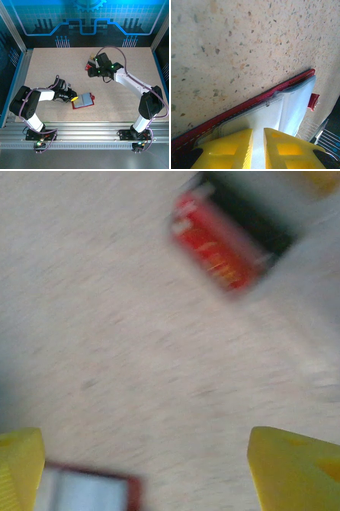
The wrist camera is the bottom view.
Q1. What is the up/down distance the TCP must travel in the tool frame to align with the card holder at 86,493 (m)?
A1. 0.163 down

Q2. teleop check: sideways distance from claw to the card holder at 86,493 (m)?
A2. 0.048 left

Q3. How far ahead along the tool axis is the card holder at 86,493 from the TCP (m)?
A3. 0.097

